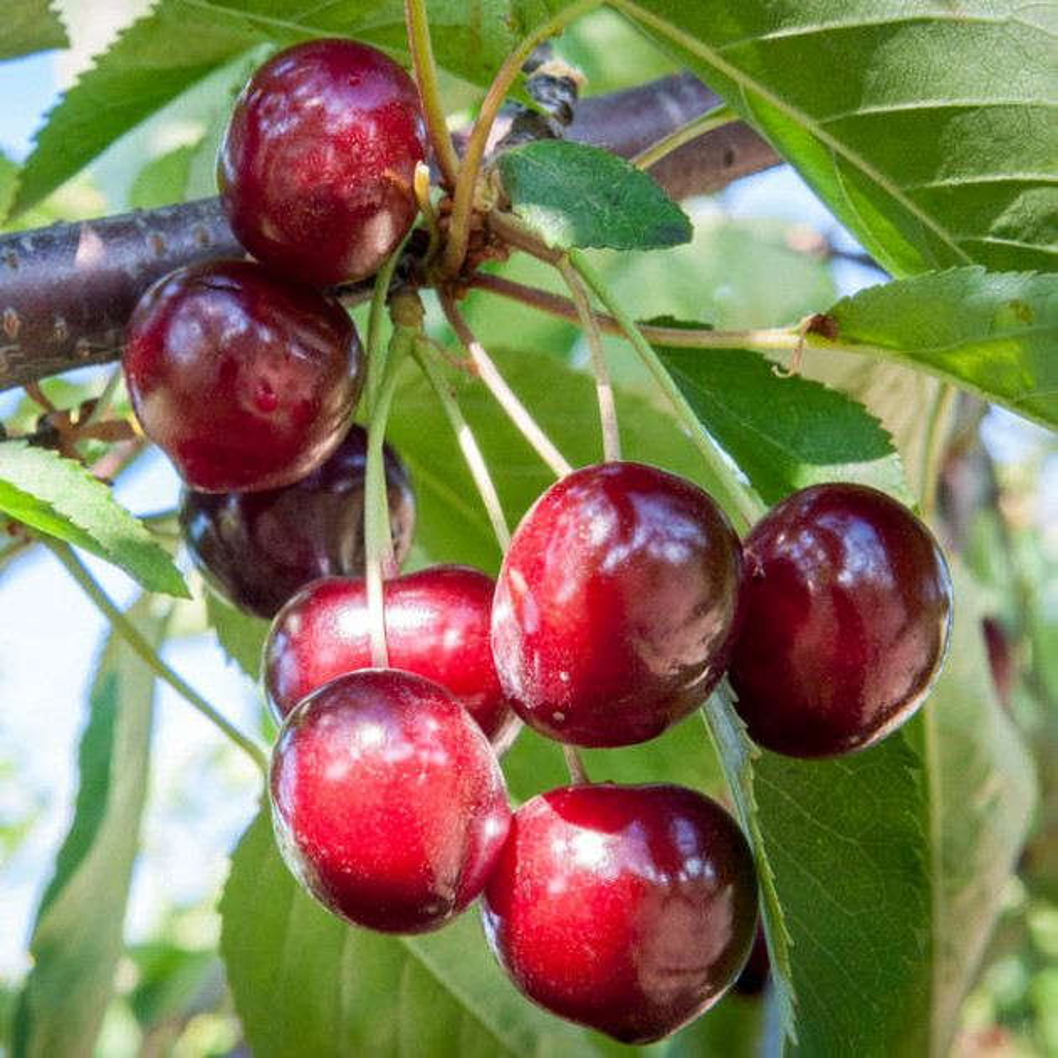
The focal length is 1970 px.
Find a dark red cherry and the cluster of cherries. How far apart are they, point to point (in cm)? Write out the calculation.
Dark red cherry: at (617, 607), depth: about 16.8 cm
Cluster of cherries: at (514, 638), depth: about 17.4 cm
Gap in the image plane: about 0.9 cm
Depth gap = 17.4 - 16.8 = 0.6 cm
Distance = sqrt(gap in the image plane^2 + depth gap^2) = sqrt(0.9^2 + 0.6^2) = 1.1 cm
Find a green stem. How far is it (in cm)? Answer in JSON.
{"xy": [382, 502], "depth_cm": 20.1}
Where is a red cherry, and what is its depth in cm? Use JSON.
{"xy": [623, 906], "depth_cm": 17.8}
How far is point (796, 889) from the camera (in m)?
0.21
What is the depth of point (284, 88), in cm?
19.5
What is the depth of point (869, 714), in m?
0.18
